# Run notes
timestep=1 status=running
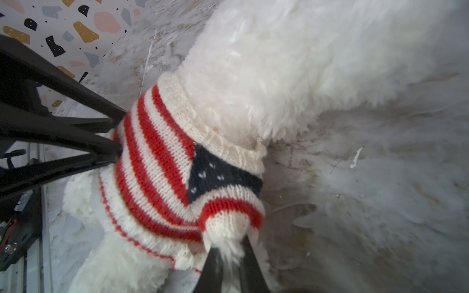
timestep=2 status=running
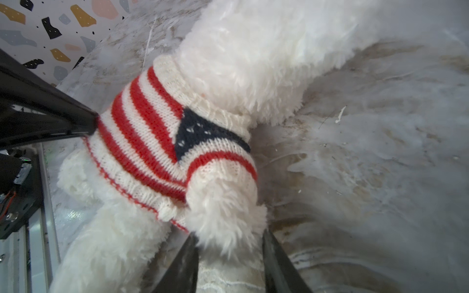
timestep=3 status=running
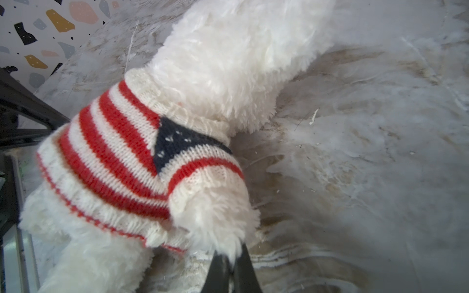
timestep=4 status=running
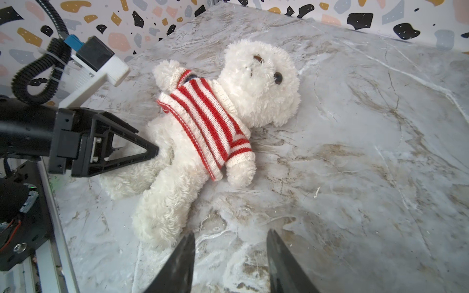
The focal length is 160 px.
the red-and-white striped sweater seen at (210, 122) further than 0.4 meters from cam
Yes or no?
no
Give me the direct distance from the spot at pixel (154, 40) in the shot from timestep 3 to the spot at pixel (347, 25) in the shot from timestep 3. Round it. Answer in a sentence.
As the crow flies, the spot at pixel (154, 40) in the shot from timestep 3 to the spot at pixel (347, 25) in the shot from timestep 3 is 0.32 meters.
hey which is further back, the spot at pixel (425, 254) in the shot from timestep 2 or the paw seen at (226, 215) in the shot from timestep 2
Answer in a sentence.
Between the spot at pixel (425, 254) in the shot from timestep 2 and the paw seen at (226, 215) in the shot from timestep 2, the greater distance from the camera belongs to the spot at pixel (425, 254) in the shot from timestep 2.
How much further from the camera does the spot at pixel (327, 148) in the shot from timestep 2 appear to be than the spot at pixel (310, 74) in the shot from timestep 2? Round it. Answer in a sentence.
The depth gap between the spot at pixel (310, 74) in the shot from timestep 2 and the farther spot at pixel (327, 148) in the shot from timestep 2 is 0.03 meters.
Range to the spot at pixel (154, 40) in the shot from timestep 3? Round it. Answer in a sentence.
The camera sees the spot at pixel (154, 40) in the shot from timestep 3 at a depth of 0.33 meters.
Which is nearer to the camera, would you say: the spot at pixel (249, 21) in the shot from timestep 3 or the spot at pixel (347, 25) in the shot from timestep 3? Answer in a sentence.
Of the spot at pixel (249, 21) in the shot from timestep 3 and the spot at pixel (347, 25) in the shot from timestep 3, the lower depth value goes to the spot at pixel (249, 21) in the shot from timestep 3.
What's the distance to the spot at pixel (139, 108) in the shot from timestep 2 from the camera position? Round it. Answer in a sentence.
The camera is separated from the spot at pixel (139, 108) in the shot from timestep 2 by 0.11 meters.
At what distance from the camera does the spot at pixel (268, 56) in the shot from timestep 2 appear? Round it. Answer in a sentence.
The spot at pixel (268, 56) in the shot from timestep 2 is at a depth of 0.10 meters.
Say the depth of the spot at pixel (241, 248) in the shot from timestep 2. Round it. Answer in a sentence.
Judging by eye, the spot at pixel (241, 248) in the shot from timestep 2 is 0.08 meters from the camera.
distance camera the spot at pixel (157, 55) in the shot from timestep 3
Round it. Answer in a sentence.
The photo places the spot at pixel (157, 55) in the shot from timestep 3 at a depth of 0.12 meters.
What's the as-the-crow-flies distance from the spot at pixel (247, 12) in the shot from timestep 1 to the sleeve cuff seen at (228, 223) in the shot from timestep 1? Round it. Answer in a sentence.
The distance separating the spot at pixel (247, 12) in the shot from timestep 1 and the sleeve cuff seen at (228, 223) in the shot from timestep 1 is roughly 0.10 meters.
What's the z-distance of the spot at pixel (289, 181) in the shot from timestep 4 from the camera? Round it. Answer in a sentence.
The camera depth at the spot at pixel (289, 181) in the shot from timestep 4 is 0.25 meters.
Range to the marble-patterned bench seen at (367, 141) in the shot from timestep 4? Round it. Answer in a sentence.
Judging by eye, the marble-patterned bench seen at (367, 141) in the shot from timestep 4 is 0.26 meters from the camera.
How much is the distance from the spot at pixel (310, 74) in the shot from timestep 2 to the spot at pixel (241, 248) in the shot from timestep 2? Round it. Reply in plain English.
Straight-line distance, the spot at pixel (310, 74) in the shot from timestep 2 to the spot at pixel (241, 248) in the shot from timestep 2: 0.11 meters.
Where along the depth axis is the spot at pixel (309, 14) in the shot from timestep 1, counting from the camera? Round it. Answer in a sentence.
Judging by eye, the spot at pixel (309, 14) in the shot from timestep 1 is 0.08 meters from the camera.
